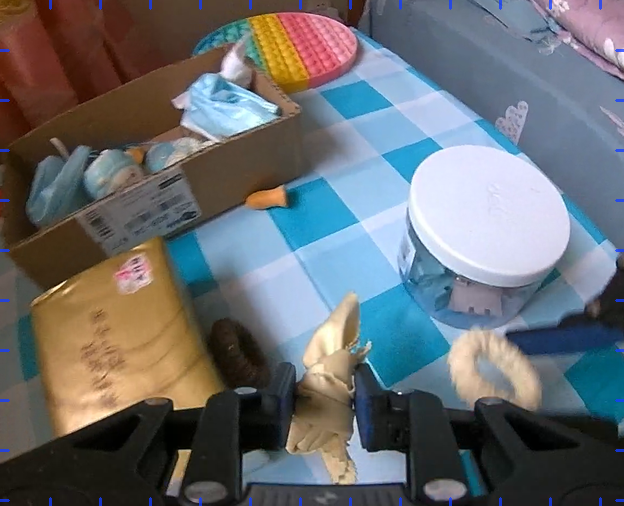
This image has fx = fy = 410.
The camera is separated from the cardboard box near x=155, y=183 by 245 millimetres.
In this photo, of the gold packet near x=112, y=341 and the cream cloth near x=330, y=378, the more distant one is the gold packet.
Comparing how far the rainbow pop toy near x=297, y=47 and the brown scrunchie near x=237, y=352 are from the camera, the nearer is the brown scrunchie.
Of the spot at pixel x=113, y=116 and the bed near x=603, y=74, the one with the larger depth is the bed near x=603, y=74.
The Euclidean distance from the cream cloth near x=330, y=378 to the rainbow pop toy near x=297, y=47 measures 412 millimetres.
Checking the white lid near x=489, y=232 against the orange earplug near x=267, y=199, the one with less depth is the white lid.
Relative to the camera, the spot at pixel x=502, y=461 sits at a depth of 64 millimetres.
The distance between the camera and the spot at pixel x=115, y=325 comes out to 189 millimetres.
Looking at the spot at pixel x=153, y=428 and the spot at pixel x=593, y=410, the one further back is the spot at pixel x=593, y=410.
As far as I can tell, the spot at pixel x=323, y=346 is 161 millimetres from the camera.
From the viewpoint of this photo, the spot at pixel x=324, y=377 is 143 millimetres away.
